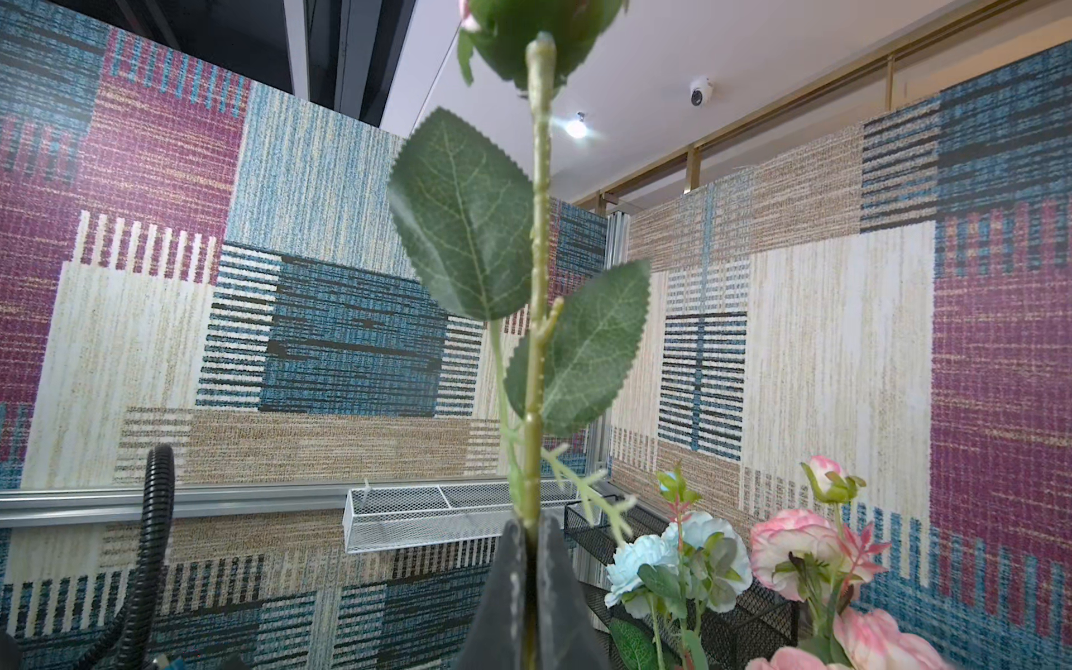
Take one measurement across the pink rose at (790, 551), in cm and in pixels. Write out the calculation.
True size ≈ 7.3 cm
Opposite edges: (759, 580), (826, 519)
Apparent size = √((826 - 759)² + (580 - 519)²) = 91 px
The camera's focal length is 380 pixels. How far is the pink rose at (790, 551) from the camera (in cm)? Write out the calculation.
Distance from the camera = focal length × true size / apparent size = 380 × 7.3 / 91 = 30.5 cm
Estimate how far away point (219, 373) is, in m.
0.514
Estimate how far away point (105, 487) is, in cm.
46.0
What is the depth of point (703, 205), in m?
0.661
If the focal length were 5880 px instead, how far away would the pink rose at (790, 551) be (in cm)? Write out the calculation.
Distance from the camera = focal length × true size / apparent size = 5880 × 7.3 / 91 = 471.7 cm
